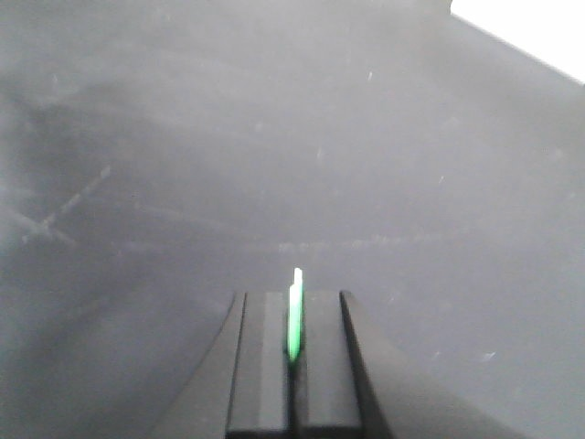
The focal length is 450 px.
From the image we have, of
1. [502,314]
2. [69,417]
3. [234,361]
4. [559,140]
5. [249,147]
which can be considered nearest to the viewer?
[234,361]

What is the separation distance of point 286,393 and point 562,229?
0.271 meters

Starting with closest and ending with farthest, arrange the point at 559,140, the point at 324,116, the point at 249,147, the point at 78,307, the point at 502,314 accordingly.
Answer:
the point at 78,307
the point at 502,314
the point at 249,147
the point at 324,116
the point at 559,140

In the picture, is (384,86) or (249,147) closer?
(249,147)

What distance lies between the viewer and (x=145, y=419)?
0.182m

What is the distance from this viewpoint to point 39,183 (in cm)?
23.9

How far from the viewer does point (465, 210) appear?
0.923ft

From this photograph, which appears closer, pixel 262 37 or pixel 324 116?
pixel 324 116

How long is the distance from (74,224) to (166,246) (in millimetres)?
47

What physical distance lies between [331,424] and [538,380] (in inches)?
7.62

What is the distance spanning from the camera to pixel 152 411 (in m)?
0.184

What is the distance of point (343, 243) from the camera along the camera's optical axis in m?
0.249

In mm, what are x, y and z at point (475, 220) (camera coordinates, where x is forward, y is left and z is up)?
(278, -112, -9)

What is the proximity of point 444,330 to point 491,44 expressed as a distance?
0.925 ft

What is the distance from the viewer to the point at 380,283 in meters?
0.238

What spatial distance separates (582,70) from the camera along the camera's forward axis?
0.359 m

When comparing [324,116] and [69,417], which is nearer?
[69,417]

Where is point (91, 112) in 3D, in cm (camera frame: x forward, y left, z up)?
(27.7, 12.1, 5.7)

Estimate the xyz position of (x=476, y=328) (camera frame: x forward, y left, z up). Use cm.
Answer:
(23.2, -9.4, -6.3)

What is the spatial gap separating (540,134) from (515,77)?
0.073m

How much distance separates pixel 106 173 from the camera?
0.251 meters

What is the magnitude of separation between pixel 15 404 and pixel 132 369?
43 mm

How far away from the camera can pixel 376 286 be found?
237mm
